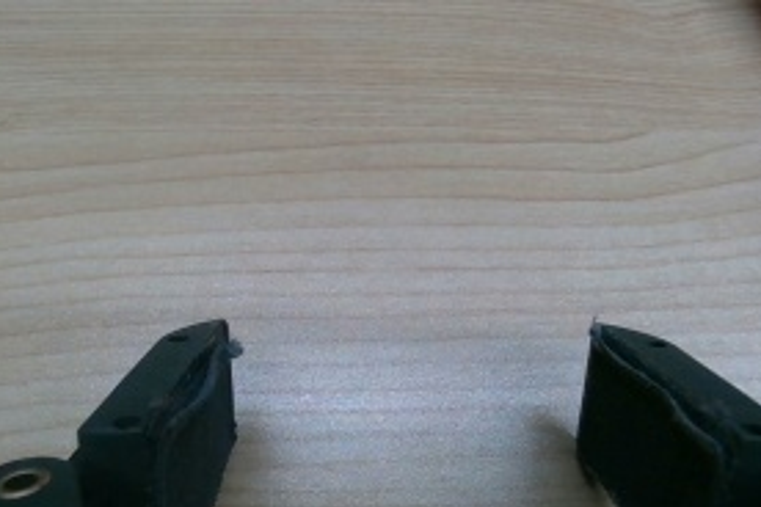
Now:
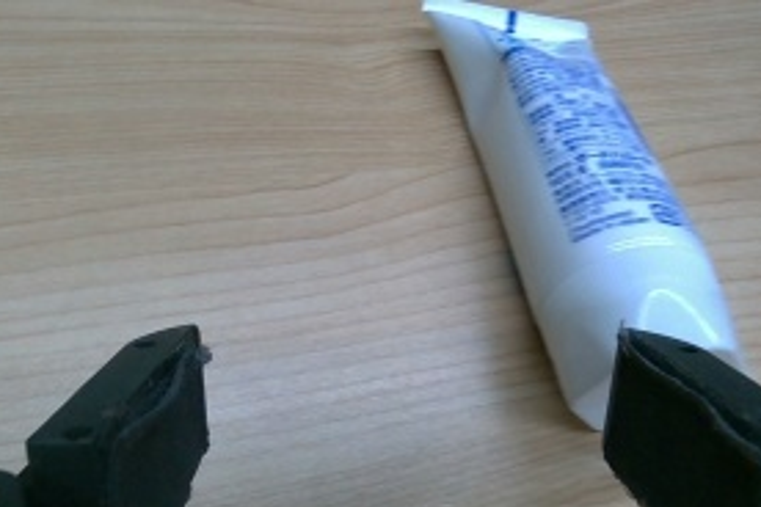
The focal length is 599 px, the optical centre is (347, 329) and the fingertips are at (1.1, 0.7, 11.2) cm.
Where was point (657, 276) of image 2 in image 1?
out of view
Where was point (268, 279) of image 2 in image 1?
[556, 242]
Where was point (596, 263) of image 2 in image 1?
out of view
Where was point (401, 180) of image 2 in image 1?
[718, 143]
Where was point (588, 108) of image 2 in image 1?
out of view
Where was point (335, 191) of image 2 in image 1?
[634, 149]
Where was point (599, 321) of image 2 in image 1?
out of view
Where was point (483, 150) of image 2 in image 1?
out of view
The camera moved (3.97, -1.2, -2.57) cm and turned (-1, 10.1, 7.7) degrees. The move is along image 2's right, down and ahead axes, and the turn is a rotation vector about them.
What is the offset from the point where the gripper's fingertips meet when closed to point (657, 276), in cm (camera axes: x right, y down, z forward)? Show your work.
In image 1: out of view, so can't triangulate
Estimated depth ≈ 12.1 cm
Right of the camera = (x - centre x) * depth / focal length = (657 - 347) * 12.1 / 599 = 6.3 cm
Down from the camera = (y - centre y) * depth / focal length = (276 - 329) * 12.1 / 599 = -1.1 cm
From the fingertips = (right, down, depth) - fingertips = (6.3, -1.1, 12.1) - (1.1, 0.7, 11.2) = (5.2, -1.8, 0.9) cm
Between the fingers? no
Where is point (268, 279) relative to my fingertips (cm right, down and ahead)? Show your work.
In image 1: (556, 242)
Lens distortion: small
Without the rotation = (556, 242) rotated by (1, -10.1, -7.7) degrees = (431, 216)
Disparity in x = 431 - 268 = 163 px
Pixels from centre = 431 - 347 = 84 px
Depth = (focal length * move right - pixels from centre * move ahead) / disparity = (599 * 3.97 - 84 * (-2.57)) / 163 = (2378.03 - (-215.88)) / 163 = 2593.91 / 163 = 15.9 cm
Right of the camera = (x - centre x) * depth / focal length = (268 - 347) * 15.9 / 599 = -2.1 cm
Down from the camera = (y - centre y) * depth / focal length = (279 - 329) * 15.9 / 599 = -1.3 cm
From the fingertips = (right, down, depth) - fingertips = (-2.1, -1.3, 15.9) - (1.1, 0.7, 11.2) = (-3.2, -2.0, 4.7) cm
Between the fingers? no
